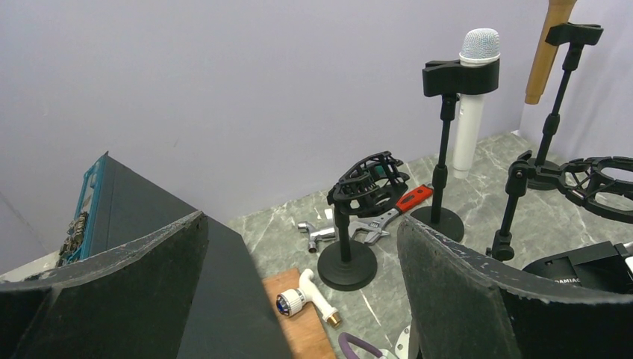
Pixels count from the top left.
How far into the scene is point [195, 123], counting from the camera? Point [195, 123] appears at a camera distance of 62.2 cm.
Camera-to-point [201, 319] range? The estimated depth of point [201, 319] from the camera is 35.3 cm.
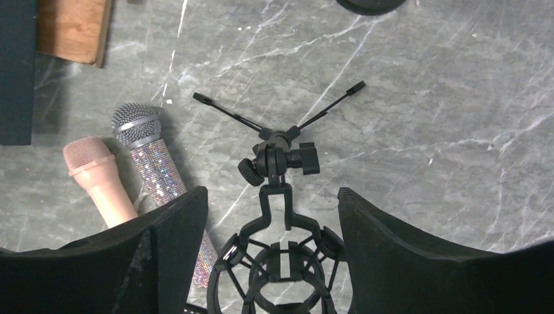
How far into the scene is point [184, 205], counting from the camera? Point [184, 205] appears at a camera distance of 11.3 cm.
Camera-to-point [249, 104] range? The estimated depth of point [249, 104] from the camera is 34.4 cm.
